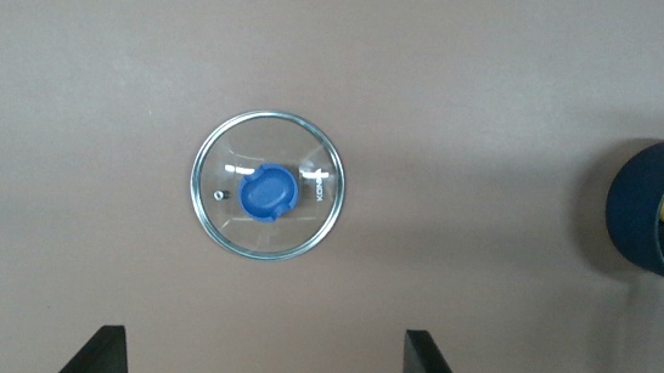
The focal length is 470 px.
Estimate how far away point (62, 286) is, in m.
0.543
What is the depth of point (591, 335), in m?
0.578
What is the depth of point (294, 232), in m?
0.548
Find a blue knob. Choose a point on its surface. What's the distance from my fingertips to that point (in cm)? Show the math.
Where the fingertips would meet: at (266, 357), depth ≈ 16.4 cm
Blue knob: at (269, 192), depth ≈ 49.0 cm
Ahead = object depth − fingertip depth = 49.0 − 16.4 = 32.6 cm
Right of the fingertips ≈ -1.7 cm
Down from the fingertips ≈ -4.8 cm
Total distance = √(ahead² + right² + down²) = √(32.6² + (-1.7)² + (-4.8)²) = 33.0 cm
